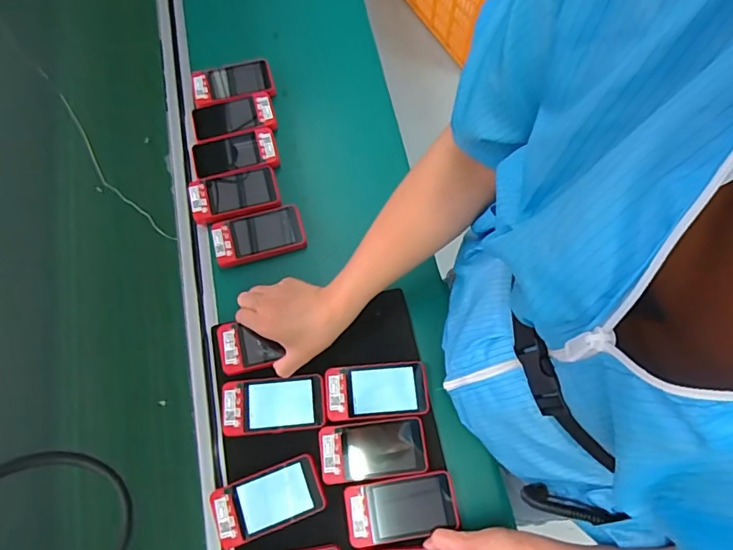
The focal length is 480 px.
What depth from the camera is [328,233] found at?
2.261 feet

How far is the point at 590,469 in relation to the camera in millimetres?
373

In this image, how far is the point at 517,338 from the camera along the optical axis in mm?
383

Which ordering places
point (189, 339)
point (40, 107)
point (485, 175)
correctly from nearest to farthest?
point (485, 175), point (189, 339), point (40, 107)

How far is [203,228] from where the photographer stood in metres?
0.66

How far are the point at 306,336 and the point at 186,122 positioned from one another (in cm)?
39.0

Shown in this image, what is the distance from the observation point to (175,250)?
2.084 feet

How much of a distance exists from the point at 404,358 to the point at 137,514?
14.76 inches

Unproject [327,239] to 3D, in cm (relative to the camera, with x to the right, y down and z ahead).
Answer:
(-5.6, -5.1, 68.7)

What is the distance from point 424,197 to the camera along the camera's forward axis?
444 millimetres

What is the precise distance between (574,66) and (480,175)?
0.591ft

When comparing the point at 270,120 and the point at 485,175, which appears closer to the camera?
the point at 485,175

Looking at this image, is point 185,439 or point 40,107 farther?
point 40,107

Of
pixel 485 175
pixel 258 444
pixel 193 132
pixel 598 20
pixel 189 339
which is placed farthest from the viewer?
pixel 193 132

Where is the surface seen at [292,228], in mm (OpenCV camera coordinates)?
(-99, -62, 645)

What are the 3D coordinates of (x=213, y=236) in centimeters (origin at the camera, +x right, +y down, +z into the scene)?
(-20.7, -5.1, 64.6)

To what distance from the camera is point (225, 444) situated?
1.813ft

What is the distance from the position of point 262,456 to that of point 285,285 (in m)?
0.20

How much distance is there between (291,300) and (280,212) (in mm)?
164

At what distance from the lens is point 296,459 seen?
0.55 meters

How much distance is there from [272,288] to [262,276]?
0.11m

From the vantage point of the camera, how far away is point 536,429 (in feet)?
1.26

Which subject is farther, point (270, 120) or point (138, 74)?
point (138, 74)
